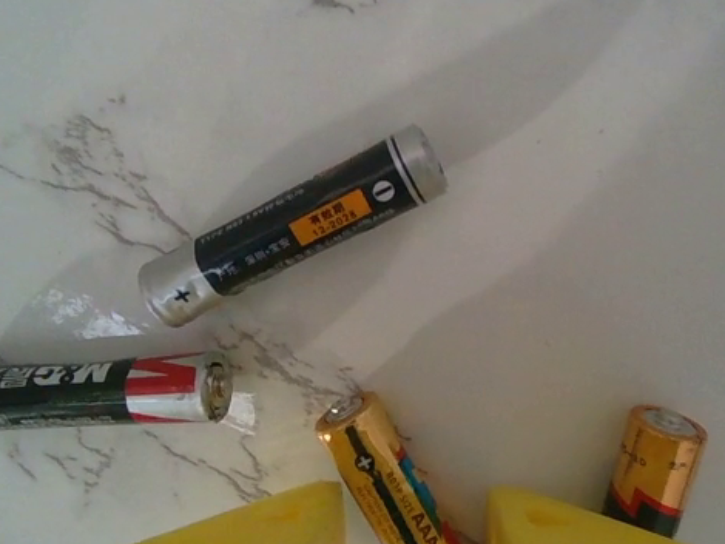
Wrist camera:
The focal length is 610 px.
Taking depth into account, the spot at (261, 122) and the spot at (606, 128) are 46 mm apart.
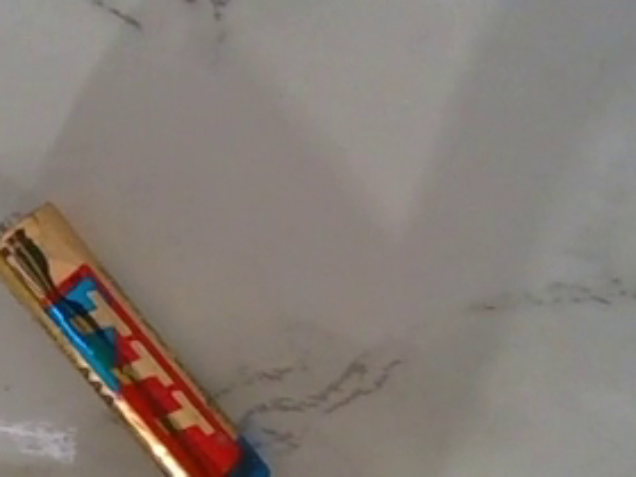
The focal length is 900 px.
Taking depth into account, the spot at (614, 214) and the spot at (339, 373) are 35 mm apart.
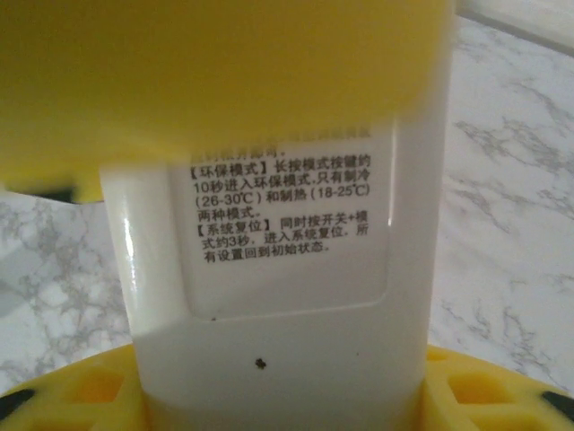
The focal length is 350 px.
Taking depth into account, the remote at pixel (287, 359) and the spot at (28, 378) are 404 mm apart.
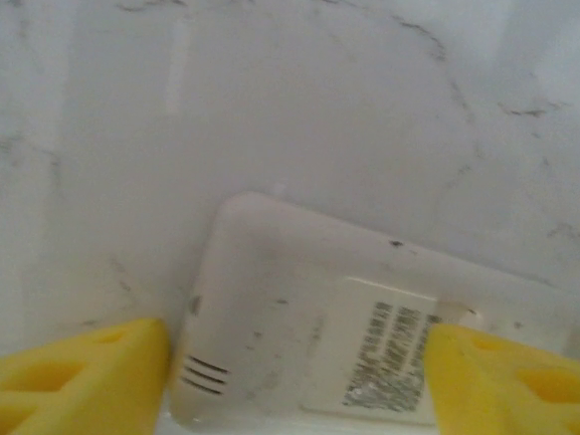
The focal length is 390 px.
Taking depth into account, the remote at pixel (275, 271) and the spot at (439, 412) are 50 mm apart.
